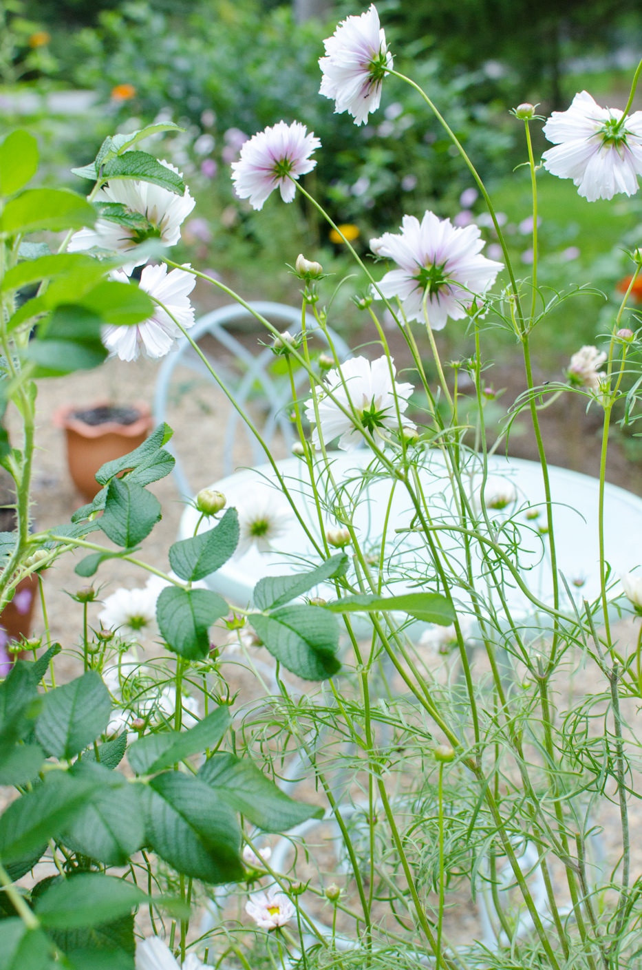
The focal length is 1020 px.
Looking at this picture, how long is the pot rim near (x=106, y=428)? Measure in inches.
8.0 in
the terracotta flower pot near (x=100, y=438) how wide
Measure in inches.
7.5 in
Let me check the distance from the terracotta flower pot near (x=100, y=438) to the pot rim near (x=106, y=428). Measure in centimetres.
2.3 cm
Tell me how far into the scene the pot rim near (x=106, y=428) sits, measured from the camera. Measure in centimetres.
200.5 cm
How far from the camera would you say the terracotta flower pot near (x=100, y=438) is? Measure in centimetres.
199.6 cm
